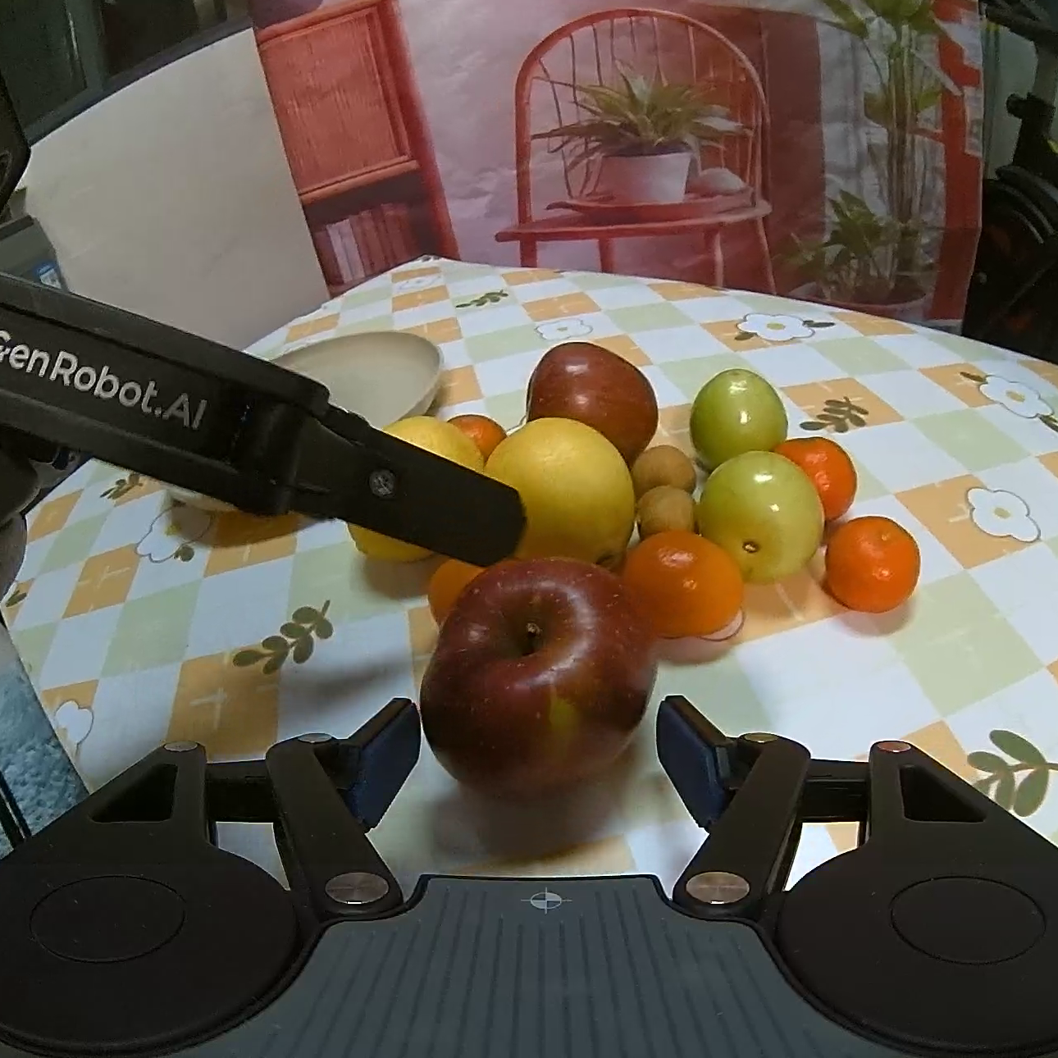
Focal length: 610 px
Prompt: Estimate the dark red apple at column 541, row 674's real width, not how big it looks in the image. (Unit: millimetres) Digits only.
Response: 47

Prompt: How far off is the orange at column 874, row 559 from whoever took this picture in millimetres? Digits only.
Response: 194

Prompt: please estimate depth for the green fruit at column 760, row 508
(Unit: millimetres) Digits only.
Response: 202

